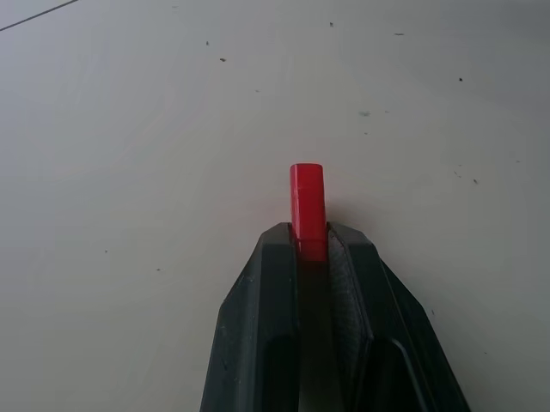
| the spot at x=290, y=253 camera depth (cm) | 7 |
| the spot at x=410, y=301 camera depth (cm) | 7 |
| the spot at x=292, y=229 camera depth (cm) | 9 |
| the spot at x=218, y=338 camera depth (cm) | 7 |
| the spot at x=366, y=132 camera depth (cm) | 14 |
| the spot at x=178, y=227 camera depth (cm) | 11 |
